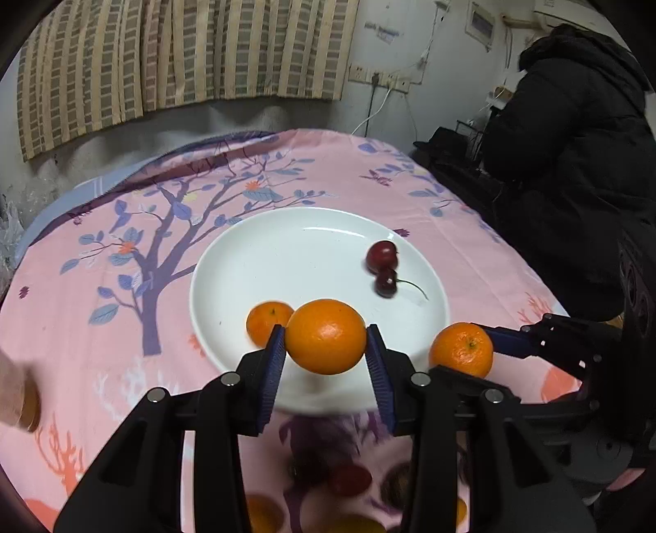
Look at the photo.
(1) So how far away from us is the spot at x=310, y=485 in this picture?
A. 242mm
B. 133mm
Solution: B
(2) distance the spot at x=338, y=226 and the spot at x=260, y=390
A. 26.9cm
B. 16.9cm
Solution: A
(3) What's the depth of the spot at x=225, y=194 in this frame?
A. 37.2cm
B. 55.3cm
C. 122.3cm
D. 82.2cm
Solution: A
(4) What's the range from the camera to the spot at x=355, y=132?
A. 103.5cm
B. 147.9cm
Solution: A
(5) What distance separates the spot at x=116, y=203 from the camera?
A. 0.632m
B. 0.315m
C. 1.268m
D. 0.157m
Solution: B
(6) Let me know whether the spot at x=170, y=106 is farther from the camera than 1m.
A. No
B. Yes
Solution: A
